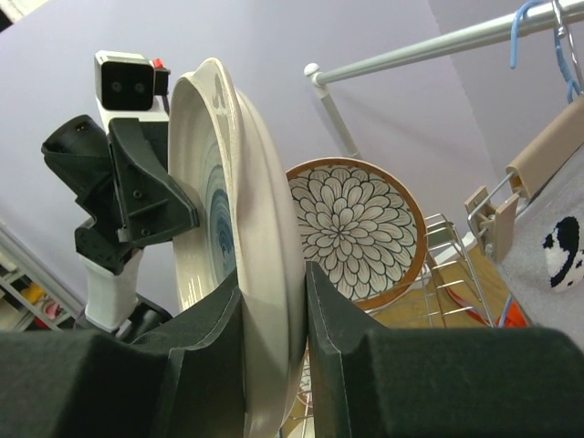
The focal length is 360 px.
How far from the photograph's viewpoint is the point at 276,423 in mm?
117

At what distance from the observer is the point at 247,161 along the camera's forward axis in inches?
4.50

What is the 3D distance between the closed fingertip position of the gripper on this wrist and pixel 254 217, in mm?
45

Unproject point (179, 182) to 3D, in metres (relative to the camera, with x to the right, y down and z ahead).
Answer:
(-0.079, -0.026, 0.245)

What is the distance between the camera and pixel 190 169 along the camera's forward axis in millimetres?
231

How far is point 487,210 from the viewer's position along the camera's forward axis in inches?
9.68

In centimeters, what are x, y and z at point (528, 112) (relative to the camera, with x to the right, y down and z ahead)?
(44.4, -20.5, 67.1)

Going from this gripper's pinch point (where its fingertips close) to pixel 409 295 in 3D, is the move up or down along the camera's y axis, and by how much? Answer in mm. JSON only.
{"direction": "down", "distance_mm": 164}

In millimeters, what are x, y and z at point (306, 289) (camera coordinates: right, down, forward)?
(4, 23, 121)

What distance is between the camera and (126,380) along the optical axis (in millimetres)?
43

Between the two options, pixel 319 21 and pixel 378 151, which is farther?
pixel 378 151

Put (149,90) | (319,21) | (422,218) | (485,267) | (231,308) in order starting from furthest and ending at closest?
1. (485,267)
2. (319,21)
3. (422,218)
4. (149,90)
5. (231,308)

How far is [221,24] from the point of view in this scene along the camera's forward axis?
70.0 cm

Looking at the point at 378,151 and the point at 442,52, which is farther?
the point at 378,151

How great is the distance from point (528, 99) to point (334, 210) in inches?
18.89

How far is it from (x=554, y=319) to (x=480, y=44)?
240 millimetres

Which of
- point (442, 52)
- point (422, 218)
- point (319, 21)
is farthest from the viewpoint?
point (319, 21)

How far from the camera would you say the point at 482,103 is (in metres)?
0.79

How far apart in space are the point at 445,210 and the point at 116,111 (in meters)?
0.82

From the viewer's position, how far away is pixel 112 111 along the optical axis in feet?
0.98

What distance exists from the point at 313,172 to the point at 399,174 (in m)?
0.52

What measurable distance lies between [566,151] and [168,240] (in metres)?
0.30

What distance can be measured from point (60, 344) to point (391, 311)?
2.956ft

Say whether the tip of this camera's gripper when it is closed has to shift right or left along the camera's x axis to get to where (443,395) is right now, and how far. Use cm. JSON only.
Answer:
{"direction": "right", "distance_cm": 1.9}

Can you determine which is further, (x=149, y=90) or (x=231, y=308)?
(x=149, y=90)

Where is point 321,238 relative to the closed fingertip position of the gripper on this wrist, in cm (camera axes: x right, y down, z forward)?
(4.1, 0.3, 31.1)

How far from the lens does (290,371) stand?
0.11 meters
